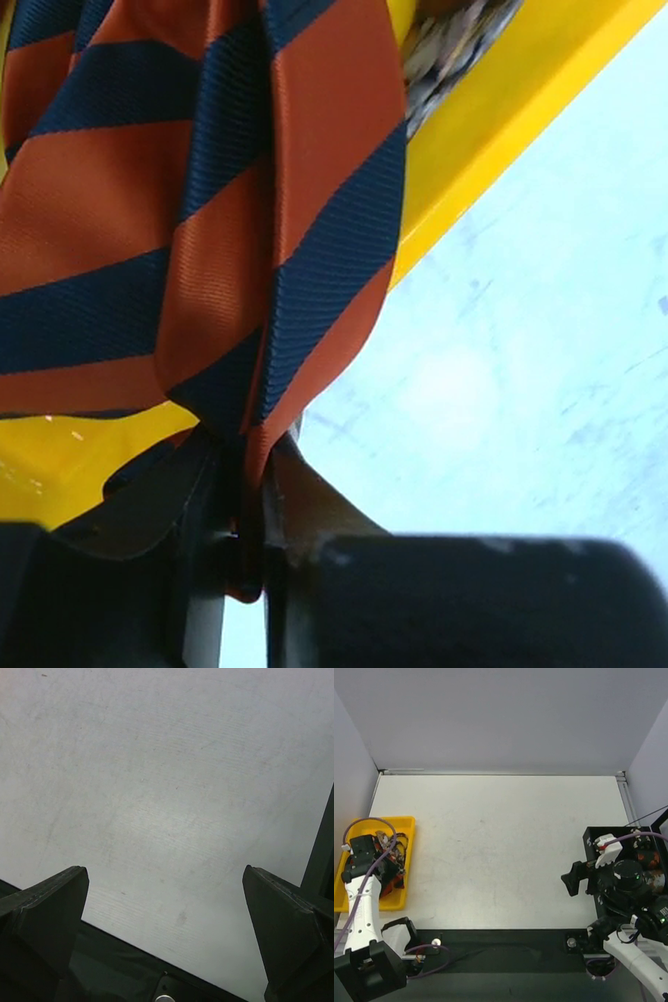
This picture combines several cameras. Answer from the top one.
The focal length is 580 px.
Operator: how far ahead of the gripper tips is the yellow tray located at 504,132 along its axis
(Unit: mm)
Robot: approximately 85 millimetres
Operator: Left/right offset of the yellow tray located at 504,132 with respect to the end effector (mm)?
Robot: 77 millimetres to the right
